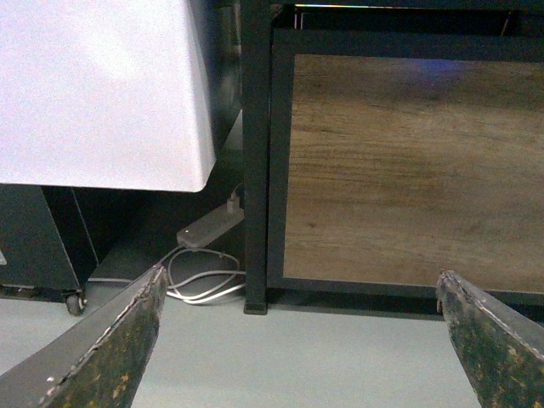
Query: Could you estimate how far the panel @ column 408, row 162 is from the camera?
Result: Approx. 0.510 m
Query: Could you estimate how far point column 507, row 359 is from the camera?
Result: Approx. 0.074 m
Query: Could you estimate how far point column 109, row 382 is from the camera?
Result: Approx. 0.071 m
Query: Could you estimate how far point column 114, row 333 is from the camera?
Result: Approx. 0.071 m
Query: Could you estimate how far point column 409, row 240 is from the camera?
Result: Approx. 0.589 m
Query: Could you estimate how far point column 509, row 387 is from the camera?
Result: Approx. 0.073 m
